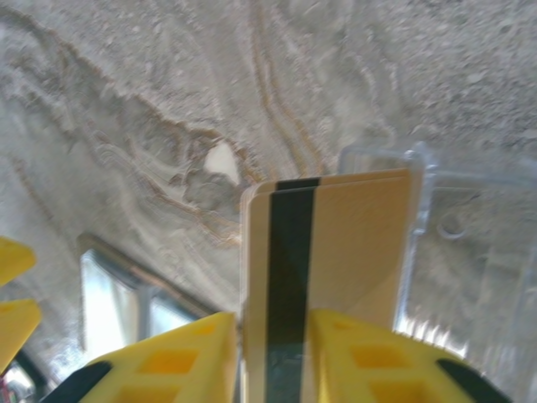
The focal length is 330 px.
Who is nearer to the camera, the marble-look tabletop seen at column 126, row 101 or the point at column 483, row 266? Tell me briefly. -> The point at column 483, row 266, it seems.
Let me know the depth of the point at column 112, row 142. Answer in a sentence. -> Its depth is about 7.7 in.
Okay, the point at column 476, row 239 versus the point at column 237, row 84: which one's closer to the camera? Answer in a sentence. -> That's the point at column 476, row 239.
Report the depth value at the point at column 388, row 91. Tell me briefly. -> Maybe 4.3 in.
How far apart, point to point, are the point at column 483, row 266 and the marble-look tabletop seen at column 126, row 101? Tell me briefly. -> Estimated: 7.2 in.
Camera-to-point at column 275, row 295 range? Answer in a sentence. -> The camera is 3.4 in from the point at column 275, row 295.
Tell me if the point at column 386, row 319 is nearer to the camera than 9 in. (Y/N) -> Y
